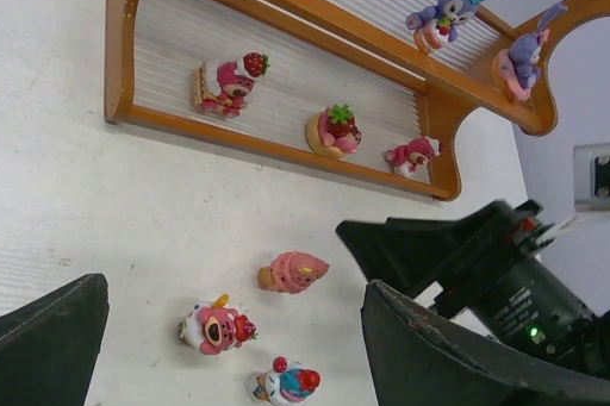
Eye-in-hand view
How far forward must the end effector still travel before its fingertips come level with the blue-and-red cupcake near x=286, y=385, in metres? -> 0.058
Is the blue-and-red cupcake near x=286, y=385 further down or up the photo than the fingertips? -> down
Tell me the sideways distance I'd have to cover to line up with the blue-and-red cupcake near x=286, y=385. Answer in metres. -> 0.033 to the right
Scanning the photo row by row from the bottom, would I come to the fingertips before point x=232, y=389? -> no
